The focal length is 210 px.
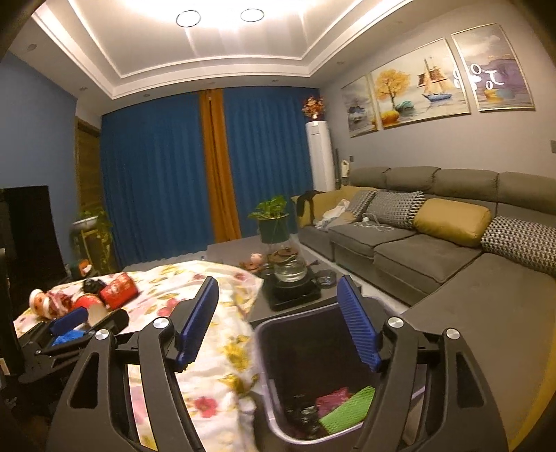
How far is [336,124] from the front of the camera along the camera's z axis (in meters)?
3.05

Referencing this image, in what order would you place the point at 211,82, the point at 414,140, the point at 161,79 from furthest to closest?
the point at 211,82, the point at 161,79, the point at 414,140

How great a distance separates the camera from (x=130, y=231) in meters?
2.67

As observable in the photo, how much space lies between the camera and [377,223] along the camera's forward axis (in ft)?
6.20

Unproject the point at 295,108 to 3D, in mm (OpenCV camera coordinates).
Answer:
(301, -1954, 3140)

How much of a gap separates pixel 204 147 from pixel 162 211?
43.47 inches

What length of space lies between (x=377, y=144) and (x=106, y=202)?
388.8cm

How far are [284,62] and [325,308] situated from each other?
10.946ft

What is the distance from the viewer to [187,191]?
2.88 meters

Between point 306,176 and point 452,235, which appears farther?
point 306,176

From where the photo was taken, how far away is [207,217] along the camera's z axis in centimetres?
302.7

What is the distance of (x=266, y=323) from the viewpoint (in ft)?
1.07

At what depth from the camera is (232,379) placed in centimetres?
22.1

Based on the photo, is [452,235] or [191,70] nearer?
[452,235]

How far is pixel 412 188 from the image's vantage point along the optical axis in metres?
1.75

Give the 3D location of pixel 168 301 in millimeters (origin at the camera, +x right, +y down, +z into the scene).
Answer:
(-202, 138, 345)

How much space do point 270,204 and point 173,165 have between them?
7.089 feet

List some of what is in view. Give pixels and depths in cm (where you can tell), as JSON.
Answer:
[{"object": "pink wrapper", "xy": [332, 398], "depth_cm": 30.7}, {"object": "dark TV", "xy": [27, 236]}, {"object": "dark trash bin", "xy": [312, 362], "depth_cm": 34.0}, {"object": "potted plant", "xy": [272, 223], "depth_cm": 121.1}, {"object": "grey sectional sofa", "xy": [434, 243], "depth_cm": 117.9}, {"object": "glass teapot", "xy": [290, 269]}]
